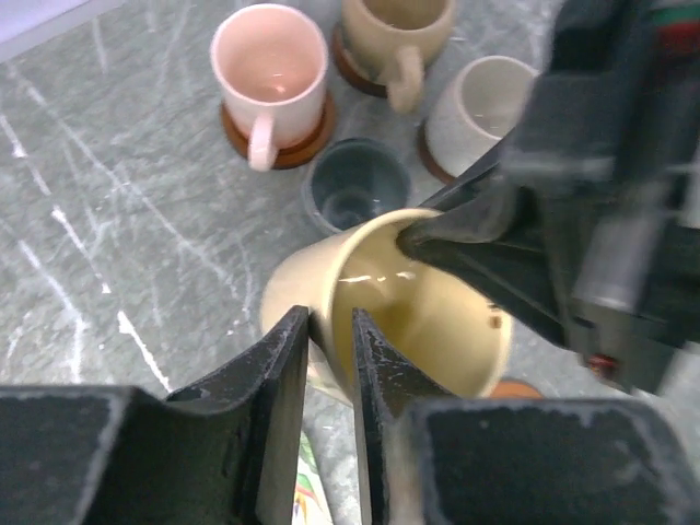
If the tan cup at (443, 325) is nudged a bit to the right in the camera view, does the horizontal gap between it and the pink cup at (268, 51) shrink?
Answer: no
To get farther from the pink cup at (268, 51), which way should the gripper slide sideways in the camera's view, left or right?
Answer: right
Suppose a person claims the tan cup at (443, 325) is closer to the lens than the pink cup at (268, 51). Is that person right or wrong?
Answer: right
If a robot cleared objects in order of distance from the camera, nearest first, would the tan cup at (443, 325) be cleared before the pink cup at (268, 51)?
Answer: yes
